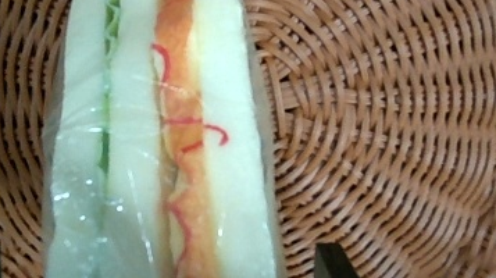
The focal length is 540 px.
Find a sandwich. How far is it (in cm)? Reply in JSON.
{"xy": [159, 150], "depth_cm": 12.4}
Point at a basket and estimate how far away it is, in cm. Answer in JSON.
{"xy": [449, 25], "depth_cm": 19.5}
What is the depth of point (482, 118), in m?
0.20
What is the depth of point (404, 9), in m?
0.19
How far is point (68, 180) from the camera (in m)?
0.12
